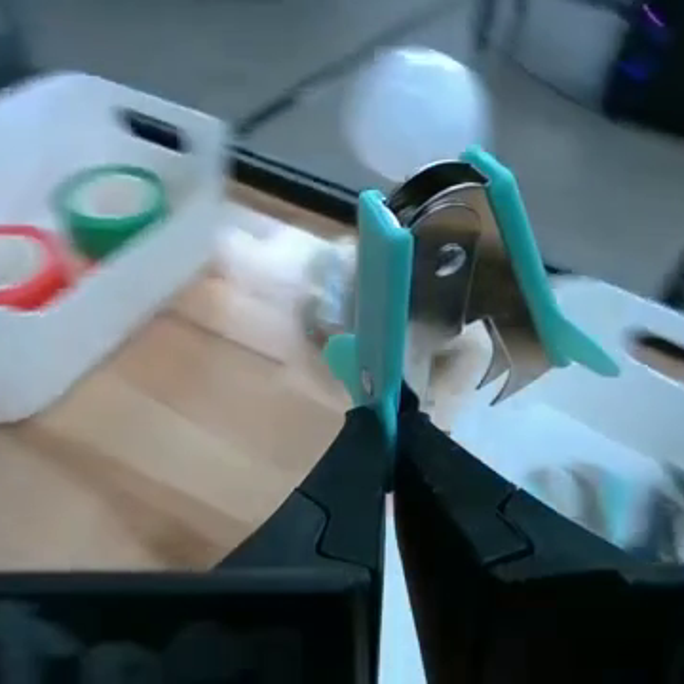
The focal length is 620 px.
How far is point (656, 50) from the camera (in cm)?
216.9
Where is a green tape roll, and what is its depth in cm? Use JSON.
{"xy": [109, 200], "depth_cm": 35.0}
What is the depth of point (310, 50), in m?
2.497
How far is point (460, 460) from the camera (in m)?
0.084
